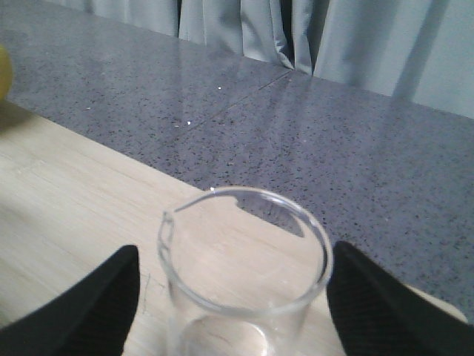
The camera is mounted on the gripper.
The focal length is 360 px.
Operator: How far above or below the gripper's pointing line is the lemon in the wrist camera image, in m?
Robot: Up: 0.05 meters.
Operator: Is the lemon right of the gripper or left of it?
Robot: Left.
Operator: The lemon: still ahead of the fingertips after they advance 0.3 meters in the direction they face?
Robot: No.
